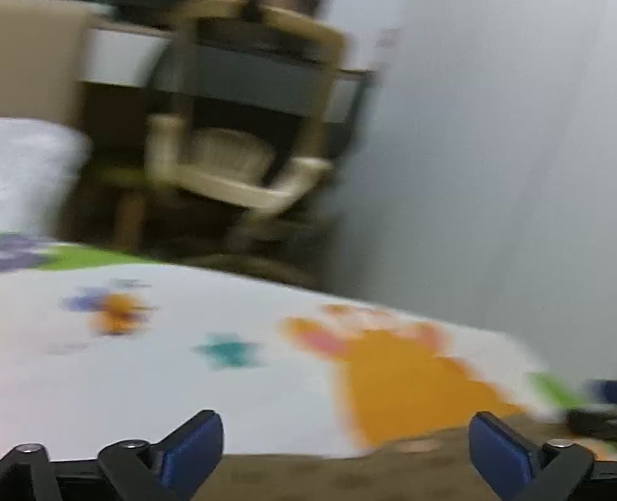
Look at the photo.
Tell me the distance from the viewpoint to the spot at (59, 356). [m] Roughly 0.294 meters from the viewpoint.
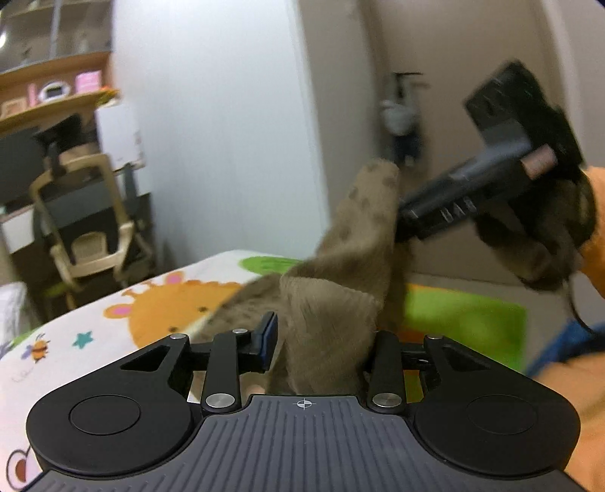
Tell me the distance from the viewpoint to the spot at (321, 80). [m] Roughly 0.746 meters from the viewpoint.
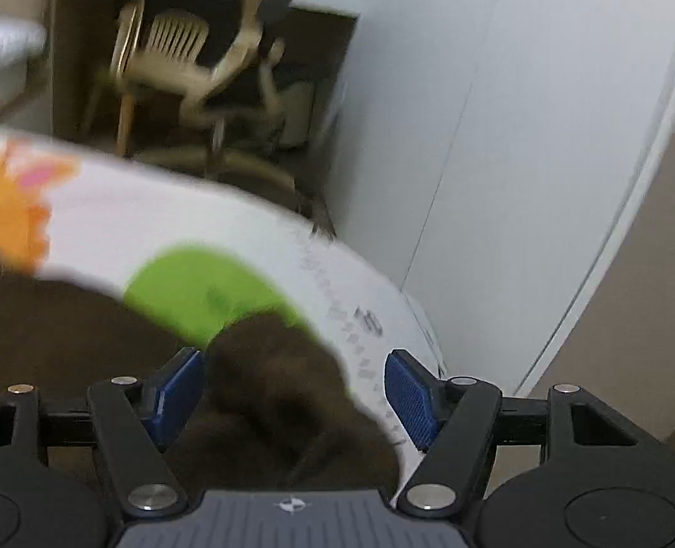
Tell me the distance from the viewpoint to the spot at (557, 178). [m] Roughly 0.488 meters from the viewpoint.
